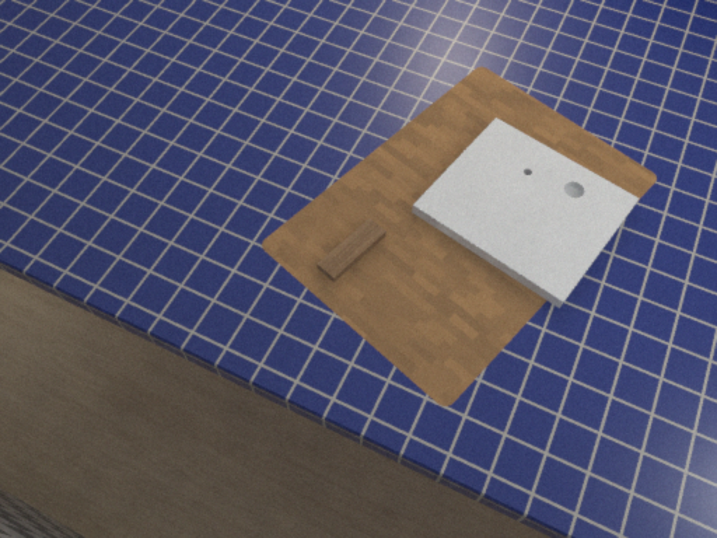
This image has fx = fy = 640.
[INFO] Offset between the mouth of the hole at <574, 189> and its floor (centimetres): 0.8 centimetres
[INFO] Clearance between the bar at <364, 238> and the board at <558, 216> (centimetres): 4.2 centimetres
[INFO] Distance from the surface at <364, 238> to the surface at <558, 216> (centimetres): 20.5 centimetres
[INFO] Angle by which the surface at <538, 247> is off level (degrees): 0 degrees
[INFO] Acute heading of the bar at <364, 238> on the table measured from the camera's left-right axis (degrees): 46 degrees
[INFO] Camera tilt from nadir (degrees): 30 degrees
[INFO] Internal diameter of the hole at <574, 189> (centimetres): 2.2 centimetres
